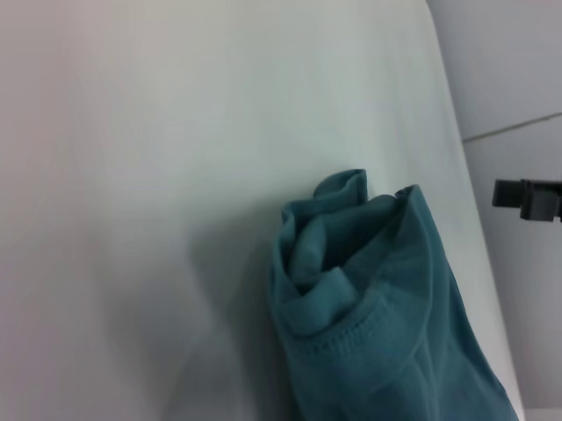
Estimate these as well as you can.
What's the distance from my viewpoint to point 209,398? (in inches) around 8.4 inches
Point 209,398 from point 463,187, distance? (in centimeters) around 56.5 centimeters
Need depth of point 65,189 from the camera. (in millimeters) around 180 millimeters
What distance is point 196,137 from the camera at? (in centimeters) around 24.5 centimeters
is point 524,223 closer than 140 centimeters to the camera yes
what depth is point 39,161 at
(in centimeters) around 17.4 centimeters
